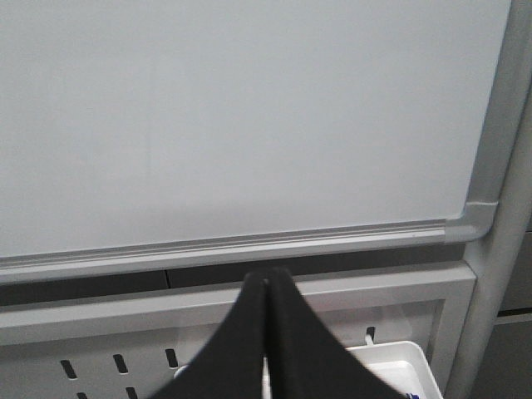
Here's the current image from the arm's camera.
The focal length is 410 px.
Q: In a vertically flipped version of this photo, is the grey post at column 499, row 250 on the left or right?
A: Right
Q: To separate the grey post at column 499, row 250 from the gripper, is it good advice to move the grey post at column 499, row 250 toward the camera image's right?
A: Yes
